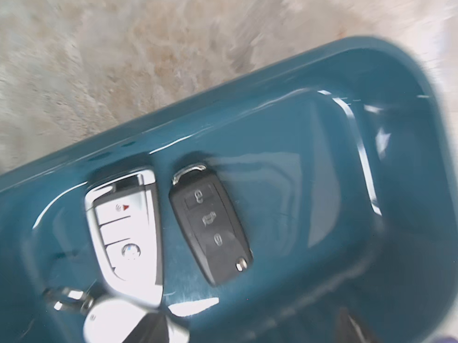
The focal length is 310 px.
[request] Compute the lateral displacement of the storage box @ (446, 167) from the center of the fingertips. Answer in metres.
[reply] Right 0.105 m
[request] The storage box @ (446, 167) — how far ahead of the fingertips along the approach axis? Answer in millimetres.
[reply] 84 mm
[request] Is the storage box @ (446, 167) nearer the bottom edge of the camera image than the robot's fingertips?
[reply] No
